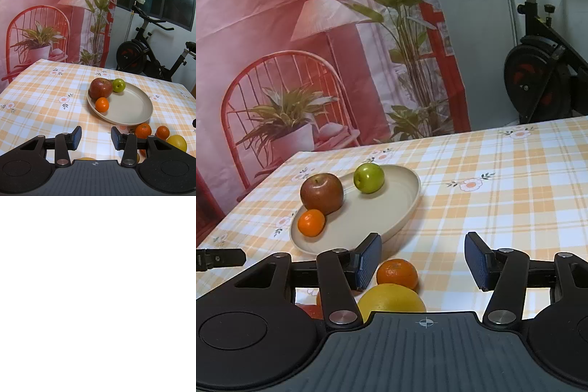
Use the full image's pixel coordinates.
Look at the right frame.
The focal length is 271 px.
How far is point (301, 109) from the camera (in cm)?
75.3
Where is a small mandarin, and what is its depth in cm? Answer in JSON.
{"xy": [311, 222], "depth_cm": 34.0}
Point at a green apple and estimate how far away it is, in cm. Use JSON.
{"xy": [368, 177], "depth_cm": 39.2}
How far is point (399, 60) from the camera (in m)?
0.911
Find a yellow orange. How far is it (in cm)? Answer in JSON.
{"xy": [392, 299], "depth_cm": 17.8}
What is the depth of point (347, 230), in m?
0.346
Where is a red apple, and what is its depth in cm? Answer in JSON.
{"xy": [321, 193], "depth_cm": 36.5}
